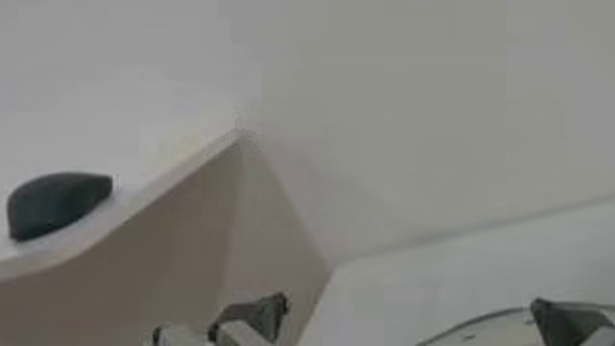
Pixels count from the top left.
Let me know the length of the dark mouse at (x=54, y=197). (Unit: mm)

91

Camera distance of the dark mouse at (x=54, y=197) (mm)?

530

